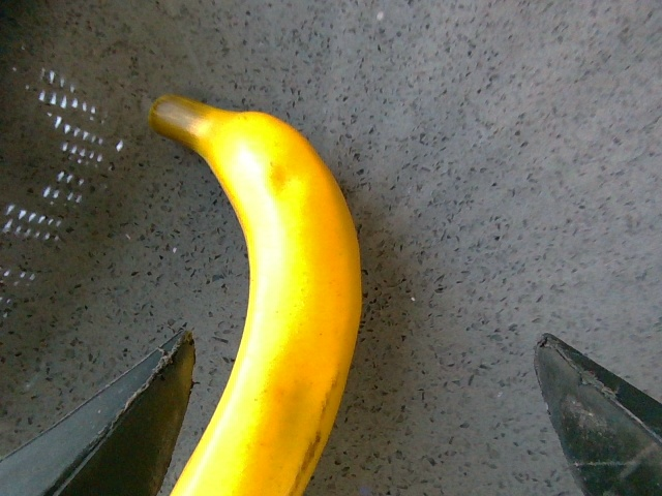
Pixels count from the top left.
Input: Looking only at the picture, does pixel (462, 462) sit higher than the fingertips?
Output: No.
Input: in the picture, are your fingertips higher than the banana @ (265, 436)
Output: Yes.
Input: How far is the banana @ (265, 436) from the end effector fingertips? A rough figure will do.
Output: 4 centimeters.
